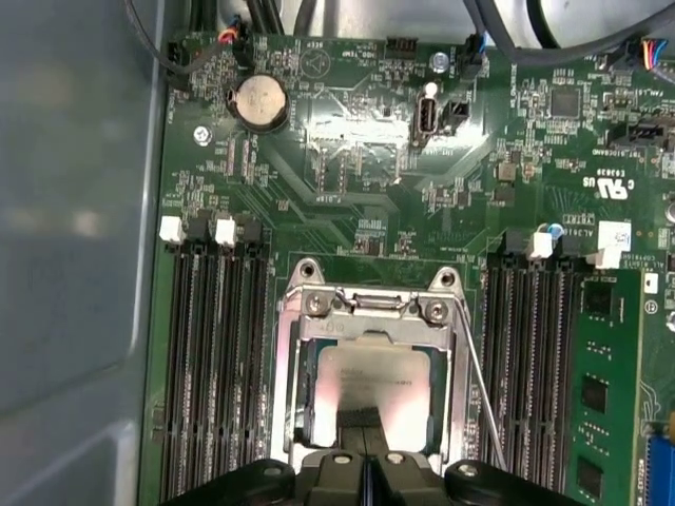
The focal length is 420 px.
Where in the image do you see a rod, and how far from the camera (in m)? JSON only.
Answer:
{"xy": [482, 383], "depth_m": 0.163}

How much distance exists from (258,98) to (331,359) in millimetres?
106

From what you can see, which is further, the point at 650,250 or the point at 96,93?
the point at 650,250

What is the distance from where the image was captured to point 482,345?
0.538 ft

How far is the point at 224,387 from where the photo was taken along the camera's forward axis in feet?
0.54

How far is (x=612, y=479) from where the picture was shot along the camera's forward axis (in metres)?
0.14

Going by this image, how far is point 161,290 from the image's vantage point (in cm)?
16.7

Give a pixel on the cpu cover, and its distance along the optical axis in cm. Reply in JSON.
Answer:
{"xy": [292, 364], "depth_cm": 16.4}

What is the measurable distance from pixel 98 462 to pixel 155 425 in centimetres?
2.4

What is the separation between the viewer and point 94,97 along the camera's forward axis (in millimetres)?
128

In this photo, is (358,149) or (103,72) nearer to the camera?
(103,72)

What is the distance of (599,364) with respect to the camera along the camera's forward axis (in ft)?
0.48

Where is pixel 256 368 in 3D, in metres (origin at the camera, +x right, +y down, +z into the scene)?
(-0.031, 0.044, 0.166)

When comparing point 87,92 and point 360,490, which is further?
point 87,92

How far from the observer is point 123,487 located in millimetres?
163

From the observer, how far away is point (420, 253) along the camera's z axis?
0.17 m

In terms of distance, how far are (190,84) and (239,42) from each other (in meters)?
0.03

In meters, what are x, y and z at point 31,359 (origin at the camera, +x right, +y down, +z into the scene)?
(-0.080, 0.027, 0.109)

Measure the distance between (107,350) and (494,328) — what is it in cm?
14.3
